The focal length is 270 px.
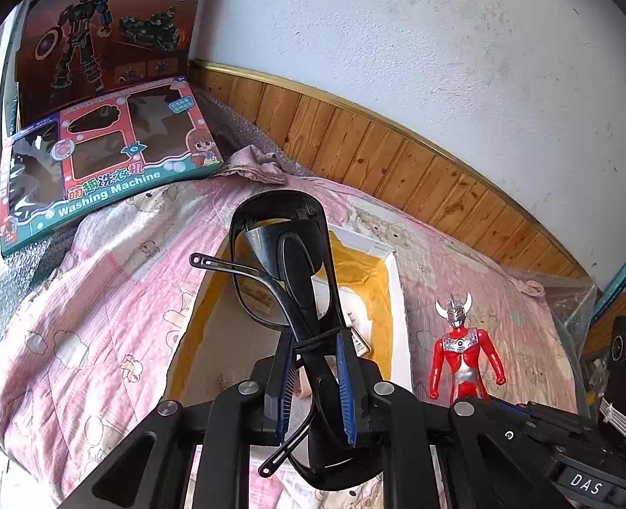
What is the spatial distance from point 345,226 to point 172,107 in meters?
0.48

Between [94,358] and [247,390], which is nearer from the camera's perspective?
[247,390]

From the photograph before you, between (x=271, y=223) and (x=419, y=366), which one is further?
(x=419, y=366)

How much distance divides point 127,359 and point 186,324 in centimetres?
15.0

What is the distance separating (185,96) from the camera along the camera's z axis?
1.570ft

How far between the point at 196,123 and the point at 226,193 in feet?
0.57

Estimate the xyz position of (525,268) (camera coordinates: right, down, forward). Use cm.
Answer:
(76.8, 4.0, 73.5)

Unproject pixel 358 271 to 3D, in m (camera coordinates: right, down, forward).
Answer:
(0.074, 0.028, 0.429)

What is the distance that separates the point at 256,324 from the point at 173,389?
170mm

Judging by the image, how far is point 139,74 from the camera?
1.368 feet

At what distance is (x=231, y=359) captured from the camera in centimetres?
31.0

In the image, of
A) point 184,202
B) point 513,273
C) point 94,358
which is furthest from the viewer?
point 513,273

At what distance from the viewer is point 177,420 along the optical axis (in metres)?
0.06

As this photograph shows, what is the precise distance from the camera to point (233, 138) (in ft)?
2.08

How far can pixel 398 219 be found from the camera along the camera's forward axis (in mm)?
698

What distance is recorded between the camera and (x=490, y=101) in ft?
1.53

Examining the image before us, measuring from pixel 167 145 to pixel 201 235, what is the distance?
0.21 metres

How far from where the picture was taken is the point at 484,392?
4.60 inches

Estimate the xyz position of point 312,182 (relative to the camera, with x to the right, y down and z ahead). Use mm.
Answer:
(-2, -189, 685)

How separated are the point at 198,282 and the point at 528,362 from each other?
0.80 meters

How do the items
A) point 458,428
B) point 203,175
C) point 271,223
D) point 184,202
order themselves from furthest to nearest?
1. point 203,175
2. point 184,202
3. point 271,223
4. point 458,428

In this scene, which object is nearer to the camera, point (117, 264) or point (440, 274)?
point (117, 264)

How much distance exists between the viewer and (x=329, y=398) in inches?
3.90
